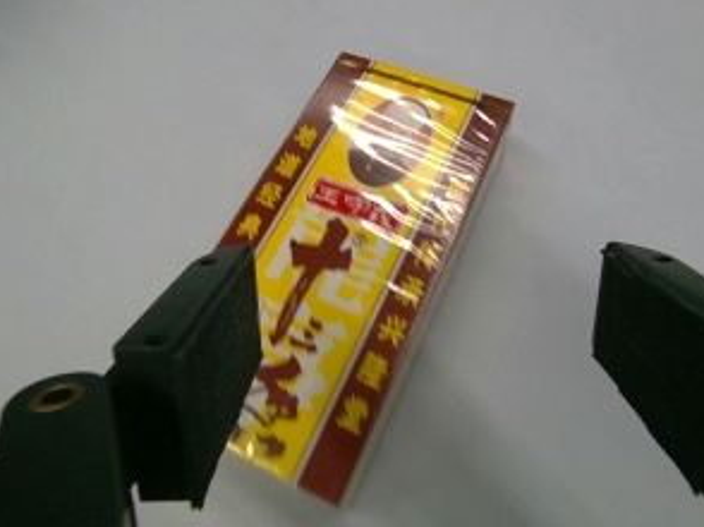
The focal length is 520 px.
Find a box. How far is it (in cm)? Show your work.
Position in the image: (369, 259)
Edges: (247, 459), (415, 73)
Span in the image = √((415 − 247)² + (459 − 73)²) = 421 px
True span ≈ 12.0 cm
Depth = focal length × true span / span in the image = 520 × 12.0 / 421 = 14.8 cm
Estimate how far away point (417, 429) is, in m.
0.14
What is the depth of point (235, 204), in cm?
18.0
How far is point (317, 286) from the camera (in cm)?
13.5
